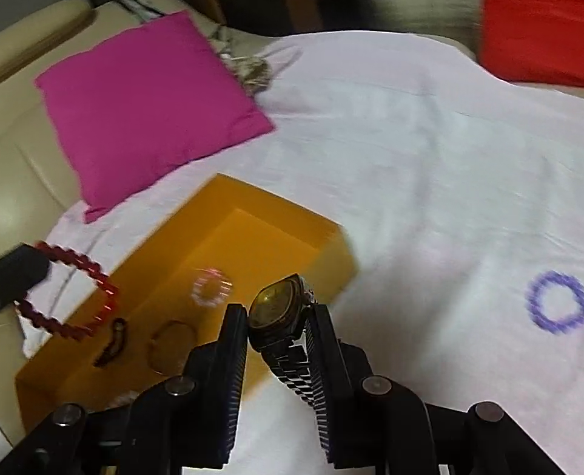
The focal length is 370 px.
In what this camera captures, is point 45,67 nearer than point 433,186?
No

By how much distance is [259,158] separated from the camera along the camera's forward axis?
0.59 meters

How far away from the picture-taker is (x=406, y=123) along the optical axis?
0.55 m

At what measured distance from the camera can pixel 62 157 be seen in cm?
65.5

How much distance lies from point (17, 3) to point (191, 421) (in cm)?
463.4

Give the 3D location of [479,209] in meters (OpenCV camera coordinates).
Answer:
(0.201, -0.028, 0.364)

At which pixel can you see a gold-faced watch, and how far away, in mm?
(281, 310), 119 mm

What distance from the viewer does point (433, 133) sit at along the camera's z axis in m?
0.49

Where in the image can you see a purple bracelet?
[560,300]

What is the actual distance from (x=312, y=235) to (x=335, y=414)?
11.53 inches

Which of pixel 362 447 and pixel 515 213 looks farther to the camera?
pixel 515 213

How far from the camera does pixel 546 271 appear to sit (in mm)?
281

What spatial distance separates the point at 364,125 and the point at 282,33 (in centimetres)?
61.2

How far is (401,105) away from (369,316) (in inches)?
15.93

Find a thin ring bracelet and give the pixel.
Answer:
[172, 334]

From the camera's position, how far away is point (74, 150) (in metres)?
0.60

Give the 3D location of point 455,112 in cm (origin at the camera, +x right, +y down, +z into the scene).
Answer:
(25.6, -18.9, 51.6)

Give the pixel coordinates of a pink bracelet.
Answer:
(212, 287)

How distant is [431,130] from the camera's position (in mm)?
501

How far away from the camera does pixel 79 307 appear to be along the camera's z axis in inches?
14.56

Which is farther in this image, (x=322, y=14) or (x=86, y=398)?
(x=322, y=14)
